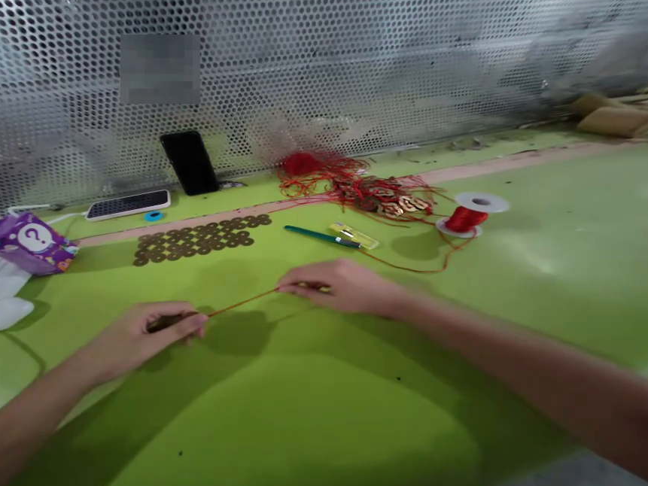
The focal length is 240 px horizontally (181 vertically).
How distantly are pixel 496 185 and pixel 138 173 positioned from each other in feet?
2.489

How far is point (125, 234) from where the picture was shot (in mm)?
356

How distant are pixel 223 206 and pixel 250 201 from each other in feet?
0.187

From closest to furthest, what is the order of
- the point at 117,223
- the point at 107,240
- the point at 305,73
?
the point at 107,240 → the point at 117,223 → the point at 305,73

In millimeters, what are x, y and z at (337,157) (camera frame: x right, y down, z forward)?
(30, -304, 641)

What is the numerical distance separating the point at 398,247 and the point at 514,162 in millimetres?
482

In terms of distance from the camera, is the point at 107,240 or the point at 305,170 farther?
the point at 305,170

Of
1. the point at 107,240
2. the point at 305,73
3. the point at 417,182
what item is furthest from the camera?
the point at 305,73

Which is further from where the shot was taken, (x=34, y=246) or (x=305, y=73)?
(x=305, y=73)

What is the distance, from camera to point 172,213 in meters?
0.408

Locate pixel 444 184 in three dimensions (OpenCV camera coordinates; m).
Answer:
(0.236, -0.163, 0.551)

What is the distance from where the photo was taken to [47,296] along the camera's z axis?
252 mm

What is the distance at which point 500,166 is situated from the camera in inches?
24.61

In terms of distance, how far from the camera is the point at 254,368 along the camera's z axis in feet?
0.755

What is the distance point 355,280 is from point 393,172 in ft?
1.536

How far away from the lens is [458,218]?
410 mm

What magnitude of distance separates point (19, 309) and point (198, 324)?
0.870ft

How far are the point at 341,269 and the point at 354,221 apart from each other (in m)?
0.212

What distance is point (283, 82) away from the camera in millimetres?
590

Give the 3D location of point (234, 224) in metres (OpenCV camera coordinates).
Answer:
(-0.160, -0.044, 0.397)

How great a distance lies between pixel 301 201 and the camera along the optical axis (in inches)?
18.66

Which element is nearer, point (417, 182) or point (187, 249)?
point (187, 249)

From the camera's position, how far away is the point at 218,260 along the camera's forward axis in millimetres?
331
